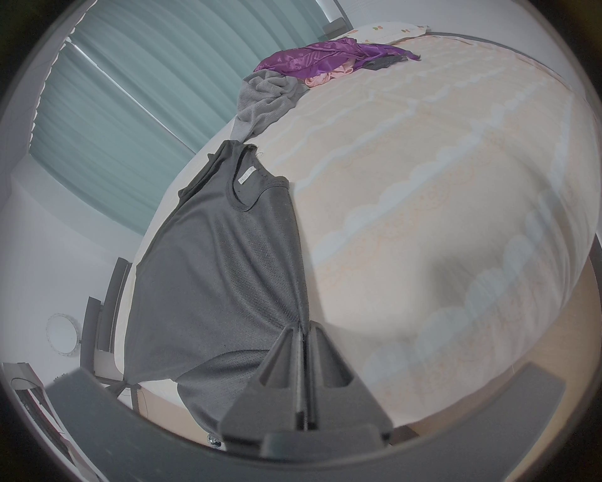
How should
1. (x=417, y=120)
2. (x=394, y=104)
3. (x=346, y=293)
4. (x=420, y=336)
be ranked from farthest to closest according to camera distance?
(x=394, y=104) > (x=417, y=120) > (x=346, y=293) > (x=420, y=336)

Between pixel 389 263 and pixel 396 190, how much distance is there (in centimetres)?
5.2

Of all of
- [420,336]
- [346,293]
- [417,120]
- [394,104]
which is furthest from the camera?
[394,104]

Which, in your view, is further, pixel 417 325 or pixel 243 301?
pixel 243 301

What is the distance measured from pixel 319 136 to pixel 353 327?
204mm

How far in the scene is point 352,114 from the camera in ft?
0.557

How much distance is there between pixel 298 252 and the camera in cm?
11.3

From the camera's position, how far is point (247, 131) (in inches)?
12.42

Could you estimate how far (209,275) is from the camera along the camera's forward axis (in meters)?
0.165

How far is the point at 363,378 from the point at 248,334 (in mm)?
85

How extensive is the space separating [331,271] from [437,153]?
120 mm

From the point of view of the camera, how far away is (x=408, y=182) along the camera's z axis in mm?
95

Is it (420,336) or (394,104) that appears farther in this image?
(394,104)

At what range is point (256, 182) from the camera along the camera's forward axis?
0.192m

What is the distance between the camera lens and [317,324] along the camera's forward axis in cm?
8.6

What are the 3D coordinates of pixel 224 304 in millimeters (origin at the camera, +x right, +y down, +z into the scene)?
(-70, 58, 133)

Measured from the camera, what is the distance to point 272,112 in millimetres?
289

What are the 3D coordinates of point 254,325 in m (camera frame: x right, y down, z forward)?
(-0.034, 0.062, 0.109)

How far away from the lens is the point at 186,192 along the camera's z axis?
34.3 cm

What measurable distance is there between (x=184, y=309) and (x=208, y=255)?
0.248 ft

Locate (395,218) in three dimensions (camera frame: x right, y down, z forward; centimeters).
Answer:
(5.8, -1.4, 9.1)

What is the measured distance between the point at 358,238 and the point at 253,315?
0.303 feet

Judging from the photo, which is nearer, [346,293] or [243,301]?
[346,293]
